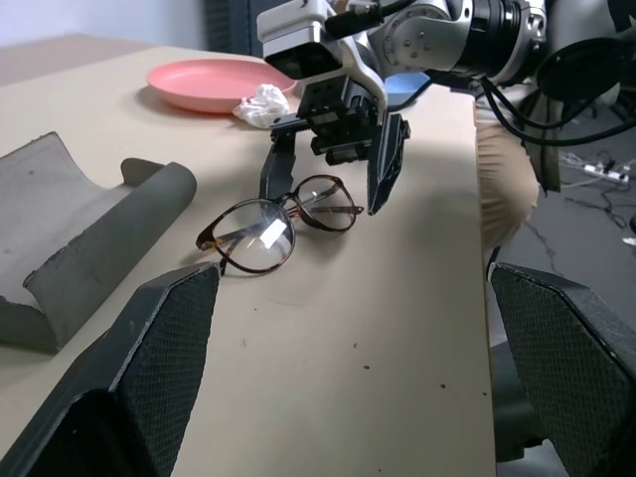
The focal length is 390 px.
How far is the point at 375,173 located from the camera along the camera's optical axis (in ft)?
0.811

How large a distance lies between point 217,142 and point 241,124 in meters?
0.059

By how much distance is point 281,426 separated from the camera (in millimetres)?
163

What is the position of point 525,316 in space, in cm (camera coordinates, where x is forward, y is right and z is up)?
(8.6, 4.6, -1.7)

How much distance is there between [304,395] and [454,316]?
0.327 feet

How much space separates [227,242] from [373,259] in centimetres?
9.5

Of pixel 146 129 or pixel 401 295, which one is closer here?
pixel 401 295

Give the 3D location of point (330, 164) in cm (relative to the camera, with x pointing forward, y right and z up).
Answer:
(32.2, 1.0, 6.3)

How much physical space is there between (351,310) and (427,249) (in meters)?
0.085

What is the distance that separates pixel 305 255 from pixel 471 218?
0.145 meters

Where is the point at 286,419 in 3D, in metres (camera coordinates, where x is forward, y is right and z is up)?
(0.166, -0.013, -0.077)

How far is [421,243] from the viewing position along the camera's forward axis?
27.9 centimetres

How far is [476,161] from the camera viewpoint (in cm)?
40.8

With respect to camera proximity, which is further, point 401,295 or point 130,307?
point 401,295

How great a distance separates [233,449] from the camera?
0.154 metres

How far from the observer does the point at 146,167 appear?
292mm

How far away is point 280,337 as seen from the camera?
20.3 cm

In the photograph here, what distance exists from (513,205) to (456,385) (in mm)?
891

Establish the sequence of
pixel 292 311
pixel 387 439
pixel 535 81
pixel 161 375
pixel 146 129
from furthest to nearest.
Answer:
pixel 146 129 → pixel 535 81 → pixel 292 311 → pixel 387 439 → pixel 161 375

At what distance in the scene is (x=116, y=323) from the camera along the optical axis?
68mm

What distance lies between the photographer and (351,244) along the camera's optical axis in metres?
0.272

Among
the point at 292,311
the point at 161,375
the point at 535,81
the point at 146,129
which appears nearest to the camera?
the point at 161,375

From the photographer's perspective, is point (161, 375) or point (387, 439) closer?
point (161, 375)
